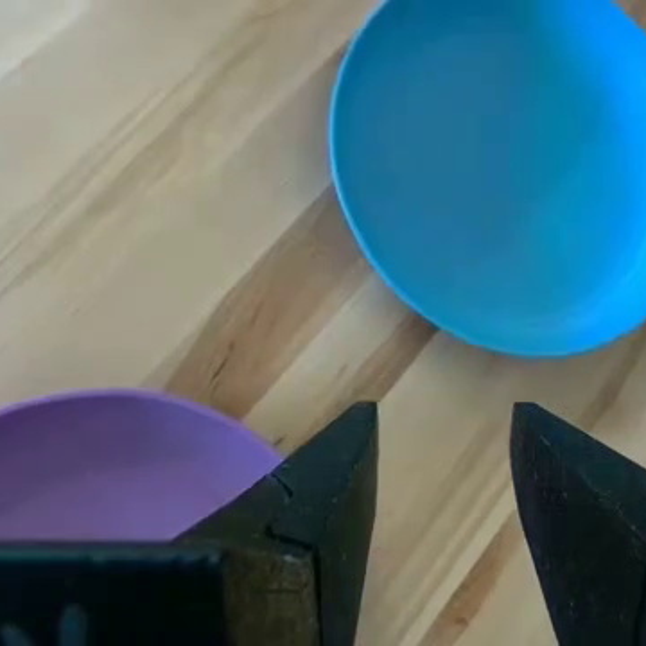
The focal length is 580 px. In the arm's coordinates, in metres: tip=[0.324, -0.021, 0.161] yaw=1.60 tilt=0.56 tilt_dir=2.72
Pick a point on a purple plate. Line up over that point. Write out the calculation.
Purple plate: pixel (54, 469)
Where the gripper would land: (325, 421)
Gap right in the picture ≈ -0.112 m
Gap up in the picture ≈ -0.019 m
Picture right, in the arm's axes = (cos(yaw), sin(yaw)) = (cos(1.60), sin(1.60)) = (-0.029, 1.000)
Picture up, in the arm's axes = (-sin(yaw), cos(yaw)) = (-1.000, -0.029)
Move = gap right * picture right + gap up * picture up = -0.112 * (-0.029, 1.000) + (-0.019) * (-1.000, -0.029) = (0.022, -0.111) m
Goal = tip + move = (0.324, -0.021) + (0.022, -0.111) = (0.346, -0.132) m
Distance to move = sqrt(0.022^2 + (-0.111)^2) = 0.113 m
Lined up already (within 0.02 m)? 0.113 >= 0.02, so no
